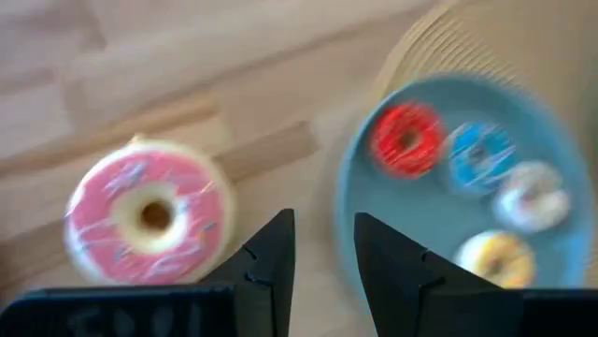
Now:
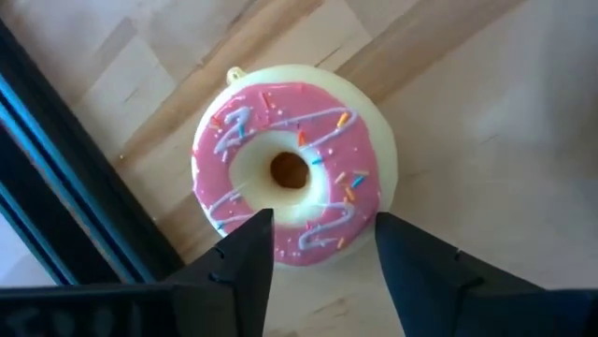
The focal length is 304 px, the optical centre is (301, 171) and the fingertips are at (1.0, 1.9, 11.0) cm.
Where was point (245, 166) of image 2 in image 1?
[127, 202]
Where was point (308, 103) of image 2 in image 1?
[189, 171]
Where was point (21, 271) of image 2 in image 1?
out of view
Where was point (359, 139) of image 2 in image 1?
[214, 199]
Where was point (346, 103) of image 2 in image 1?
[212, 177]
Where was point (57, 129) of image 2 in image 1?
out of view
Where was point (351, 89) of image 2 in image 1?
[219, 170]
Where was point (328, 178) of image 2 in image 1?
[189, 221]
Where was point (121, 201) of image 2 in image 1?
out of view
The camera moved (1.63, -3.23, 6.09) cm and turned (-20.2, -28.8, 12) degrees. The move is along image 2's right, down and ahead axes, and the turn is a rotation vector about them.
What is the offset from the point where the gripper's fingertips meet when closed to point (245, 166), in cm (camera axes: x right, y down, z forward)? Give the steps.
In image 1: (127, 202)
Lens distortion: small
Corrected for the turn = (127, 202) rotated by (20.2, 28.8, -12) degrees = (293, 111)
Parallax in y = 111 − 166 = -55 px
Pixels from centre = 111 − 171 = -60 px
Depth = (focal length × move down − pixels from centre × move ahead) / parallax = (304 × (-3.23) − (-60) × 6.09) / (-55) = (-981.92 − (-365.4)) / (-55) = -616.52 / (-55) = 11.2 cm
Right of the camera = (x − centre x) × depth / focal length = (245 − 301) × 11.2 / 304 = -2.1 cm
Down from the camera = (y − centre y) × depth / focal length = (166 − 171) × 11.2 / 304 = -0.2 cm
From the fingertips = (right, down, depth) − fingertips = (-2.1, -0.2, 11.2) − (1.0, 1.9, 11.0) = (-3.1, -2.1, 0.2) cm
Would closing now pinch that exact spot? no
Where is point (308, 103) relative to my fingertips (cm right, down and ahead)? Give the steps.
In image 1: (189, 171)
Lens distortion: small
Corrected for the turn = (189, 171) rotated by (20.2, 28.8, -12) degrees = (336, 68)
Parallax in y = 68 − 103 = -35 px
Pixels from centre = 68 − 171 = -103 px
Depth = (focal length × move down − pixels from centre × move ahead) / parallax = (304 × (-3.23) − (-103) × 6.09) / (-35) = (-981.92 − (-627.27)) / (-35) = -354.65 / (-35) = 10.1 cm
Right of the camera = (x − centre x) × depth / focal length = (308 − 301) × 10.1 / 304 = 0.2 cm
Down from the camera = (y − centre y) × depth / focal length = (103 − 171) × 10.1 / 304 = -2.3 cm
From the fingertips = (right, down, depth) − fingertips = (0.2, -2.3, 10.1) − (1.0, 1.9, 11.0) = (-0.8, -4.2, -0.9) cm
Would closing now pinch that exact spot? no
